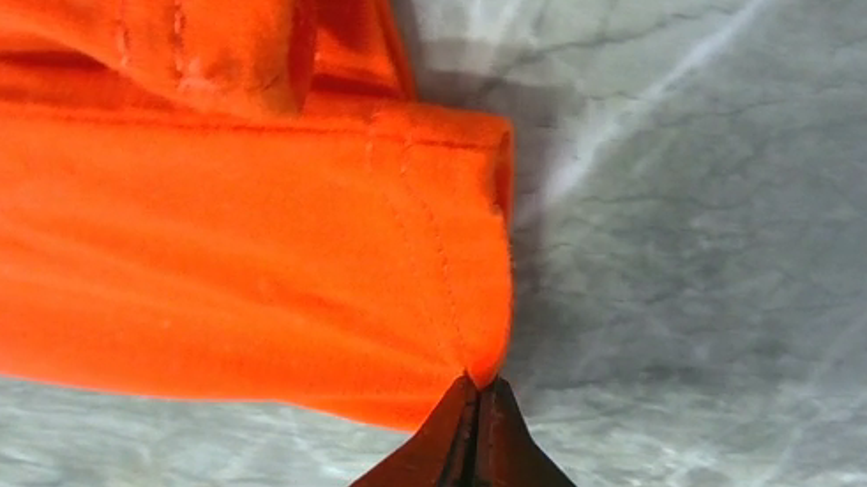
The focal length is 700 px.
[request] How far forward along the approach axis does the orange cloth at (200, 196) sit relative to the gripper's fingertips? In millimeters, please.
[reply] 9mm
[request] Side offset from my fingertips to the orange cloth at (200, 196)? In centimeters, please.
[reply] 4.7cm left
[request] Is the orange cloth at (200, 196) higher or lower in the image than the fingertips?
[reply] higher
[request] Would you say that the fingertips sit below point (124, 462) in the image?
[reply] no
